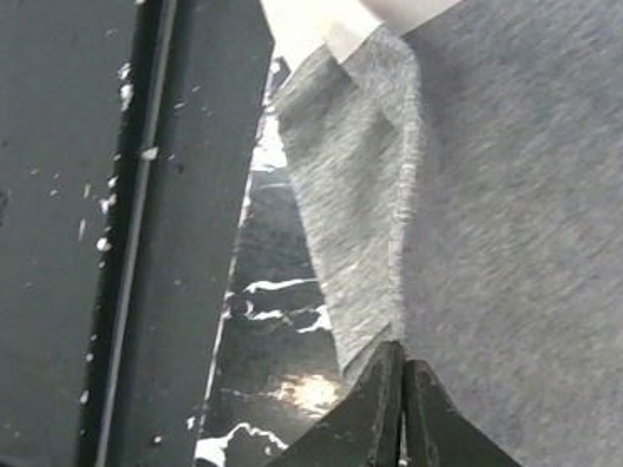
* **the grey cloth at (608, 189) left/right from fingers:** Right by 61 millimetres
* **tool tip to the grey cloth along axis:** 65 millimetres
